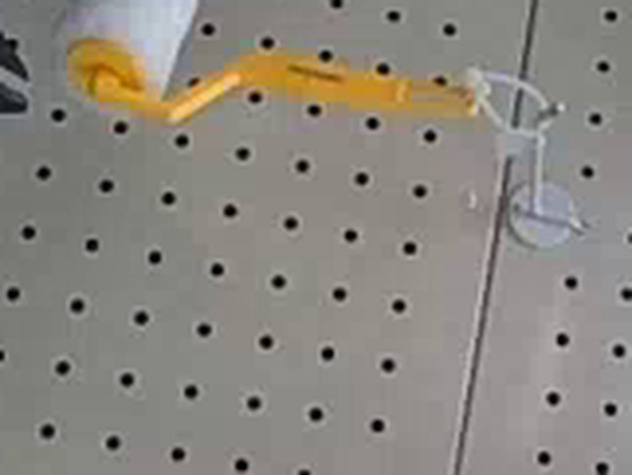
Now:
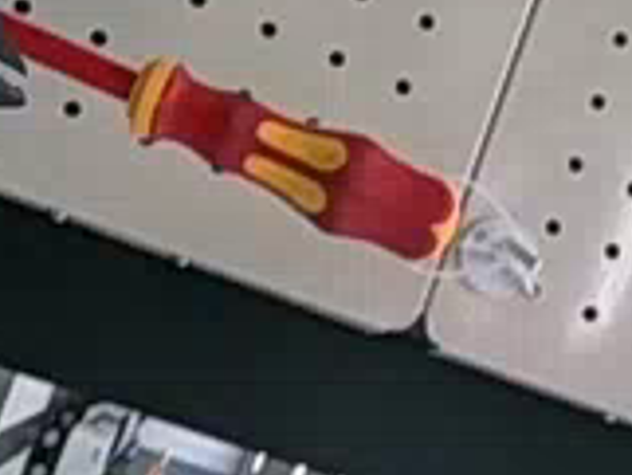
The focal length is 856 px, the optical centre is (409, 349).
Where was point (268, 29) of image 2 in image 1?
[254, 403]
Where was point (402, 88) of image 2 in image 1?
[376, 426]
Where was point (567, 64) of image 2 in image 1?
[519, 372]
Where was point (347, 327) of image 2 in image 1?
out of view
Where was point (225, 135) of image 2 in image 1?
out of view
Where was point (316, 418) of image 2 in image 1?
out of view
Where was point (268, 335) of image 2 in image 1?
out of view
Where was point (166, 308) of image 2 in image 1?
out of view
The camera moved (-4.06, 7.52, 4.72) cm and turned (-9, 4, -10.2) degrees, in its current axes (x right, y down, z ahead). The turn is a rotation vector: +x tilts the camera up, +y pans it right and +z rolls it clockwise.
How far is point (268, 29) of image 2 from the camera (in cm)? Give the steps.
Same point in image 1: (254, 403)
Lens distortion: small
Without the rotation = (254, 403) rotated by (9, -4, 10.2) degrees = (195, 234)
Disparity in y = 234 - 29 = 205 px
Pixels from centre = 234 - 349 = -115 px
Depth = (focal length * move down - pixels from centre * move ahead) / disparity = (856 * 7.52 - (-115) * 4.72) / 205 = (6437.12 - (-542.8)) / 205 = 6979.92 / 205 = 34.0 cm
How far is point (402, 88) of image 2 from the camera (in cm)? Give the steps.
Same point in image 1: (376, 426)
Lens distortion: small
Without the rotation = (376, 426) rotated by (9, -4, 10.2) degrees = (315, 280)
Disparity in y = 280 - 88 = 192 px
Pixels from centre = 280 - 349 = -69 px
Depth = (focal length * move down - pixels from centre * move ahead) / disparity = (856 * 7.52 - (-69) * 4.72) / 192 = (6437.12 - (-325.68)) / 192 = 6762.8 / 192 = 35.2 cm
